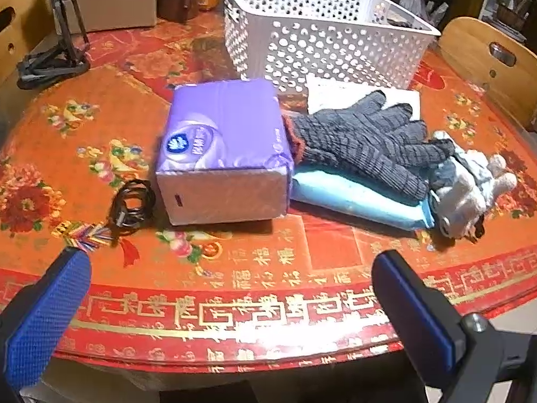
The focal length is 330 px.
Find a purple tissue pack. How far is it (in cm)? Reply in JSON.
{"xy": [226, 164], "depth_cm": 23.1}
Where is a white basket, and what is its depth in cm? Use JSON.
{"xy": [286, 30], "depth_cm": 35.9}
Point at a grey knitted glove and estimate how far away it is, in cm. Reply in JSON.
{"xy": [364, 140], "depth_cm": 30.6}
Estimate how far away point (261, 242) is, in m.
0.273
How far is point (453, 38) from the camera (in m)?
0.809
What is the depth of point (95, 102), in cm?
41.0
